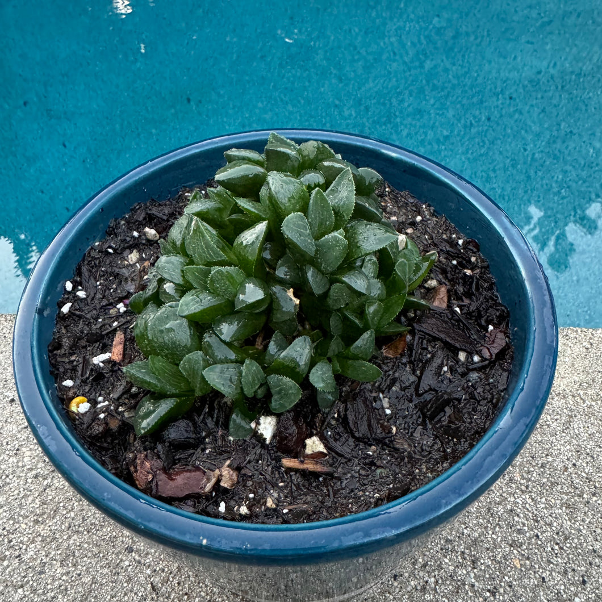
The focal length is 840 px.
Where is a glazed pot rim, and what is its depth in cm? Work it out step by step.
Pixel: (304, 534)
Opposite edges: (30, 420), (548, 387)
Size in the image = sqrt((548 - 30)^2 + (420 - 387)^2) = 519 px
Real size ≈ 19.8 cm
Distance = focal length * real size / size in the image = 840 * 19.8 / 519 = 32.0 cm
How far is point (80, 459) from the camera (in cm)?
32.3
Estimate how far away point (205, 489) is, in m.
0.34
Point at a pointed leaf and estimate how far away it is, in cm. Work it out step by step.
Pixel: (159, 412)
Opposite edges: (132, 423), (193, 398)
Size in the image = sqrt((193 - 132)^2 + (423 - 398)^2) = 66 px
Real size ≈ 2.7 cm
Distance = focal length * real size / size in the image = 840 * 2.7 / 66 = 34.4 cm
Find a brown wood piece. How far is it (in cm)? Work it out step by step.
Pixel: (307, 465)
Opposite edges: (282, 461), (334, 471)
Size in the image = sqrt((334 - 282)^2 + (471 - 461)^2) = 53 px
Real size ≈ 2.2 cm
Distance = focal length * real size / size in the image = 840 * 2.2 / 53 = 34.9 cm
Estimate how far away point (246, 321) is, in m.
0.34
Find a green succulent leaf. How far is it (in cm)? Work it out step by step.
Pixel: (167, 334)
Opposite edges: (137, 324), (200, 343)
Size in the image = sqrt((200 - 137)^2 + (343 - 324)^2) = 66 px
Real size ≈ 2.7 cm
Distance = focal length * real size / size in the image = 840 * 2.7 / 66 = 34.4 cm
